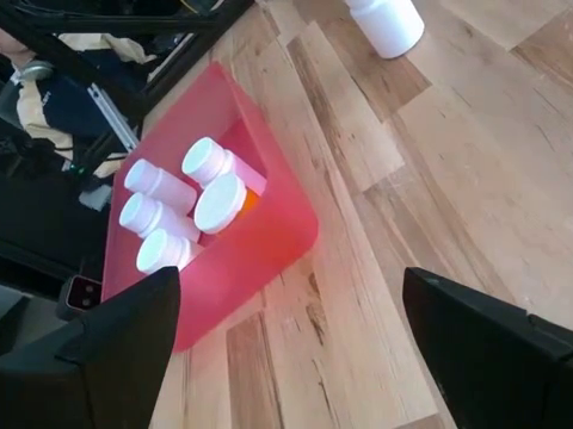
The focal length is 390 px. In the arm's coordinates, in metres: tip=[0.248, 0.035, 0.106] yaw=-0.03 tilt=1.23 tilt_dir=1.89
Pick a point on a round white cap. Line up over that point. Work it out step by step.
Round white cap: at (141, 207)
Spot straight below the gripper: (466, 381)
Gap right in the image ≈ -0.202 m
Gap up in the image ≈ 0.181 m
Image right, in the arm's axes = (cos(yaw), sin(yaw)) = (cos(-0.03), sin(-0.03)) = (1.000, -0.030)
Image up, in the arm's axes = (-sin(yaw), cos(yaw)) = (0.030, 1.000)
Move = gap right × image right + gap up × image up = -0.202 × (1.000, -0.030) + 0.181 × (0.030, 1.000) = (-0.197, 0.187) m
Goal = tip + move = (0.248, 0.035) + (-0.197, 0.187) = (0.051, 0.222) m
Distance to move = √((-0.197)² + 0.187²) = 0.272 m
Already lined up (within 0.02 m)? 0.272 ≥ 0.02, so no
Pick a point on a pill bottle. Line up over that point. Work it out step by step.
Pill bottle: at (149, 180)
Spot straight below the gripper: (466, 381)
Gap right in the image ≈ -0.217 m
Gap up in the image ≈ 0.235 m
Image right, in the arm's axes = (cos(yaw), sin(yaw)) = (cos(-0.03), sin(-0.03)) = (1.000, -0.030)
Image up, in the arm's axes = (-sin(yaw), cos(yaw)) = (0.030, 1.000)
Move = gap right × image right + gap up × image up = -0.217 × (1.000, -0.030) + 0.235 × (0.030, 1.000) = (-0.210, 0.242) m
Goal = tip + move = (0.248, 0.035) + (-0.210, 0.242) = (0.038, 0.277) m
Distance to move = √((-0.210)² + 0.242²) = 0.320 m
Already lined up (within 0.02 m)? 0.320 ≥ 0.02, so no
